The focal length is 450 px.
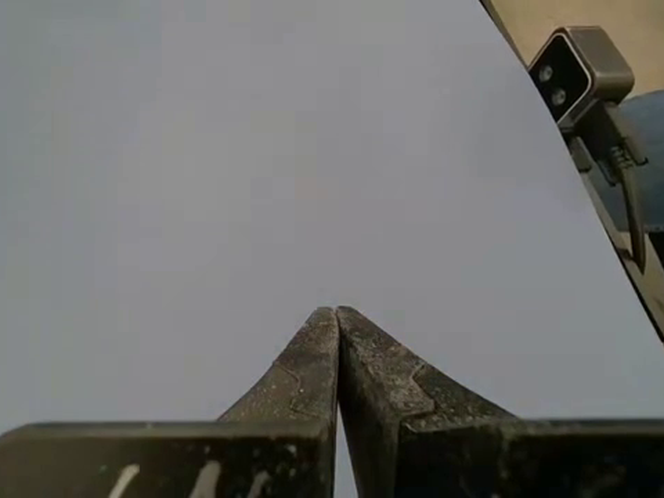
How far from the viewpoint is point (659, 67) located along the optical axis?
1400 mm

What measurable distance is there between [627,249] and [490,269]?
0.269 feet

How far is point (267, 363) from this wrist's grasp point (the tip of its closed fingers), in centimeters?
10.8

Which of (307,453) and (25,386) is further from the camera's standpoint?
(25,386)

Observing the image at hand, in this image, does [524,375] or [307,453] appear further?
[524,375]

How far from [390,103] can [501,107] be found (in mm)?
67

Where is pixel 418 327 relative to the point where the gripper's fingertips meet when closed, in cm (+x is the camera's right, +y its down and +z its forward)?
(4.0, 1.8, 11.1)

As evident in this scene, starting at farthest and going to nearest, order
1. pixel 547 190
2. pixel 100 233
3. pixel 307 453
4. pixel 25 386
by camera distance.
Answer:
pixel 547 190 > pixel 100 233 > pixel 25 386 > pixel 307 453

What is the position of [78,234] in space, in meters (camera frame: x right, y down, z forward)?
(-0.134, -0.008, 0.227)

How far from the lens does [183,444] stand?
0.109 ft

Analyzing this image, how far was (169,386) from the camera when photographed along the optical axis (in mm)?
199

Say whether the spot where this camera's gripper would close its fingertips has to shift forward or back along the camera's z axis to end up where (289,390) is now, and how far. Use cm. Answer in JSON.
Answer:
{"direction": "back", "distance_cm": 4.5}

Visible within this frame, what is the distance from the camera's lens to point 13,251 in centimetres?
22.0

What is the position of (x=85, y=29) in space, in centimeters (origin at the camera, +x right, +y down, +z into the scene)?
(-16.7, -14.9, 29.1)

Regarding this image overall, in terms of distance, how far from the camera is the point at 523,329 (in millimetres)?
224

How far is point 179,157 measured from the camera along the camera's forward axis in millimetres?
252

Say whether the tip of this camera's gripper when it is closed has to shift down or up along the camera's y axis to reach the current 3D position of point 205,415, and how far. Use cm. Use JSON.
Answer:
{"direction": "down", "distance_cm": 5.4}

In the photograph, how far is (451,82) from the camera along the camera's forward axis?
0.947 feet

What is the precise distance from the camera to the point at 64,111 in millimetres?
260

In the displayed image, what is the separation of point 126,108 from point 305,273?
15.3 cm

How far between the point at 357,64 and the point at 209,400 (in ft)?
0.726

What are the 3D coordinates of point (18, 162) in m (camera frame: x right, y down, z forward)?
(-0.180, -0.050, 0.243)

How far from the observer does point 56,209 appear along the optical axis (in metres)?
0.232

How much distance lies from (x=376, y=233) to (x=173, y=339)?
116 mm

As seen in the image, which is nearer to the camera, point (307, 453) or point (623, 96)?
point (307, 453)

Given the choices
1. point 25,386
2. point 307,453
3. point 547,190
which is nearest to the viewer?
point 307,453

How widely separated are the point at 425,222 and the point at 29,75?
26.2 centimetres
